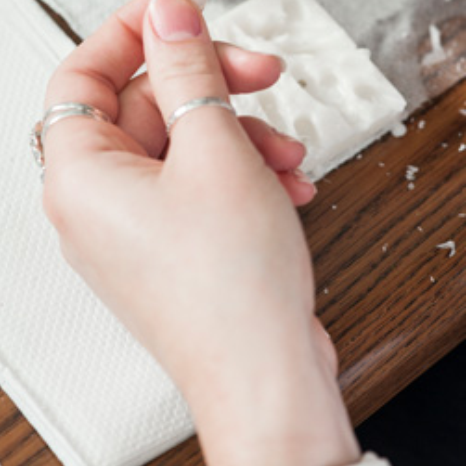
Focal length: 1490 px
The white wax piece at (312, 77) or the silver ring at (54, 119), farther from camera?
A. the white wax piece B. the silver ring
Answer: A
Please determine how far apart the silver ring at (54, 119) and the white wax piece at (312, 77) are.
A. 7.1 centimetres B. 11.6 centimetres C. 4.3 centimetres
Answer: B
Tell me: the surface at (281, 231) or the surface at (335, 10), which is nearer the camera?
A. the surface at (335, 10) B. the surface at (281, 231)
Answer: B
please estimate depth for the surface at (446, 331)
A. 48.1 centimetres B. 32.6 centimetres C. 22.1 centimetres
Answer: A
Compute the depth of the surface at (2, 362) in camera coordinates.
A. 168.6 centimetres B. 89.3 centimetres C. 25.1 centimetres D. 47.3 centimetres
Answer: D
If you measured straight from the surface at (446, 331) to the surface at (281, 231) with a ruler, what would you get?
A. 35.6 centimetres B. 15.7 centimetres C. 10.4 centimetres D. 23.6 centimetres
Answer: C
